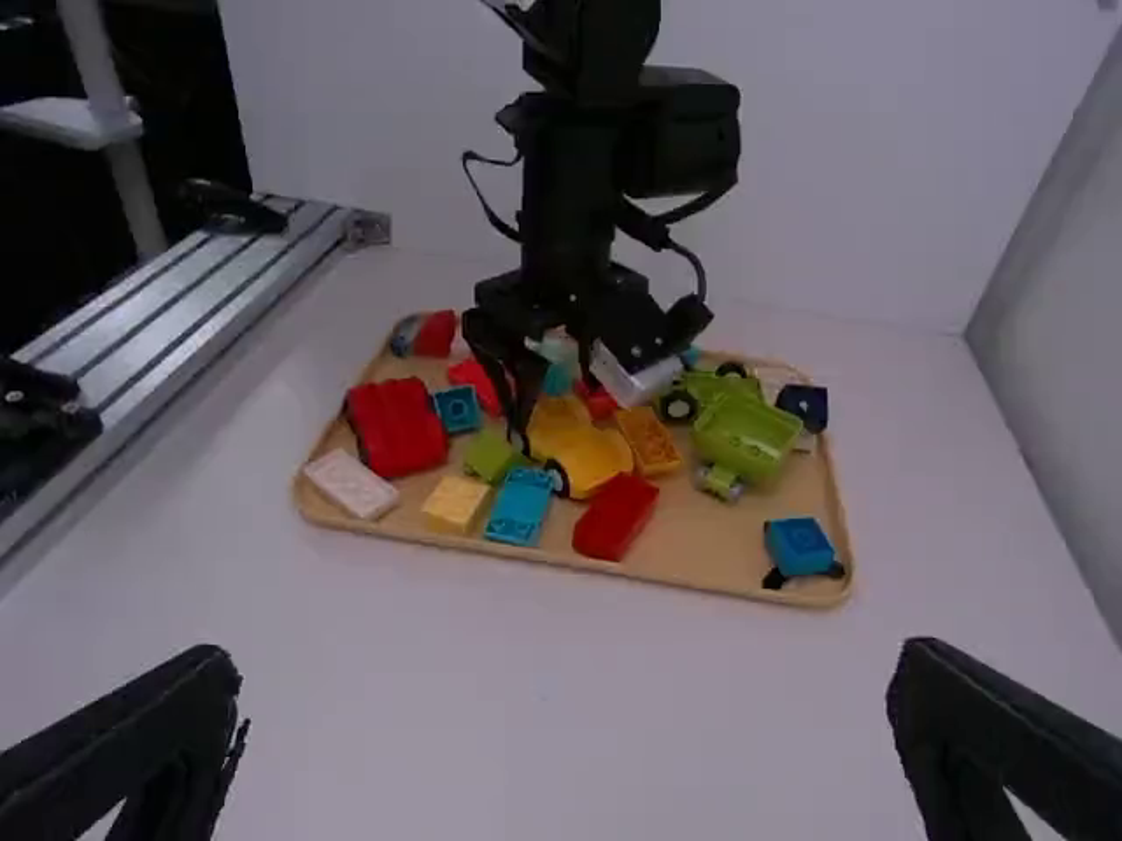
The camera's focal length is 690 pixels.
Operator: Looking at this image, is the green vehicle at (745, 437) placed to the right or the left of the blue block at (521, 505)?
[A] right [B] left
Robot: [A] right
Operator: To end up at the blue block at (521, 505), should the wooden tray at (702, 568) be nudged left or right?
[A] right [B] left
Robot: [B] left
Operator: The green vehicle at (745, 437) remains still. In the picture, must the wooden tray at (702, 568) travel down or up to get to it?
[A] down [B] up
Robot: [B] up
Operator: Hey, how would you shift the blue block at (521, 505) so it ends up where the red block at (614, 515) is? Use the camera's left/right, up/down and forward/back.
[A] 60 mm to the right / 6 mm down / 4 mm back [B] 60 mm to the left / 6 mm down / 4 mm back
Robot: [A] 60 mm to the right / 6 mm down / 4 mm back
